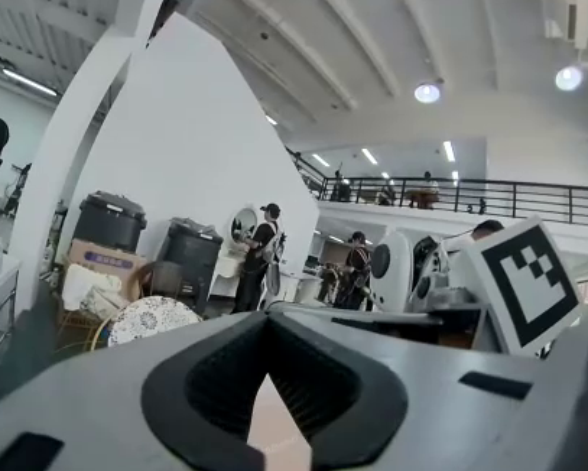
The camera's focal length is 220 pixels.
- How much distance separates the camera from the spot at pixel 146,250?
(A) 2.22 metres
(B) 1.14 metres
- A
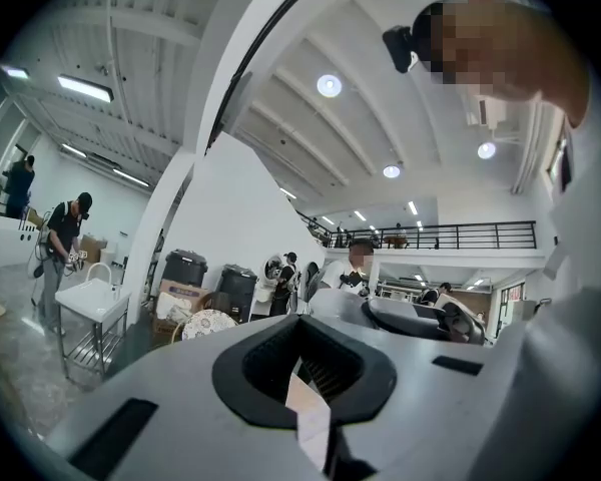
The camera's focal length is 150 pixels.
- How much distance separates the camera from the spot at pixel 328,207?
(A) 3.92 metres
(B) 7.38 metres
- B
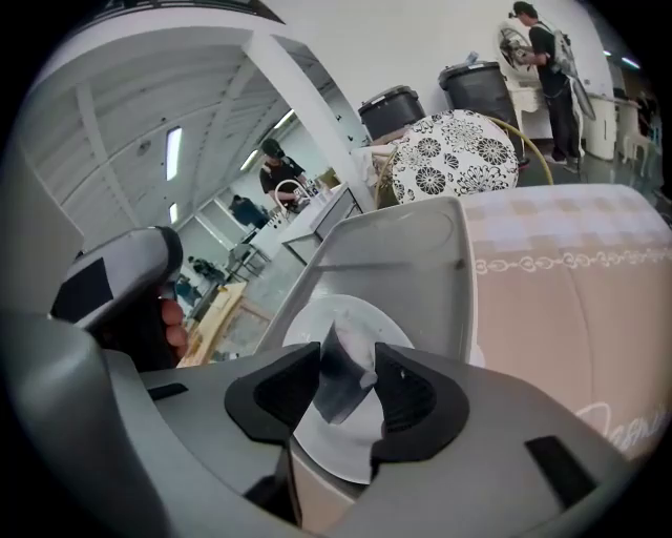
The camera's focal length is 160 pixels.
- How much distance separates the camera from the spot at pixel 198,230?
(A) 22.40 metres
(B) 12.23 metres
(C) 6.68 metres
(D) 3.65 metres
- D
